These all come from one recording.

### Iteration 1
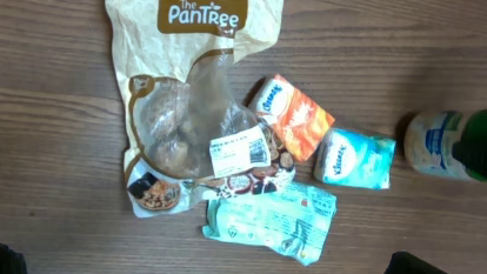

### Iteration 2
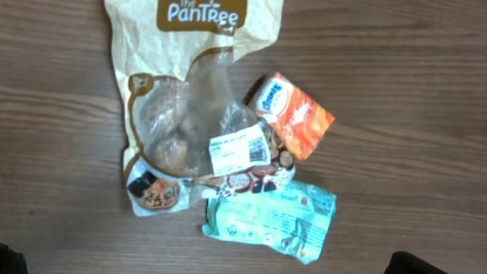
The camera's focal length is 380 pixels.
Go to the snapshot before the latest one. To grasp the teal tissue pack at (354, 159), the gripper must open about 53mm.
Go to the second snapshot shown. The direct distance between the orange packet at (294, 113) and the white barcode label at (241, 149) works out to 73mm.
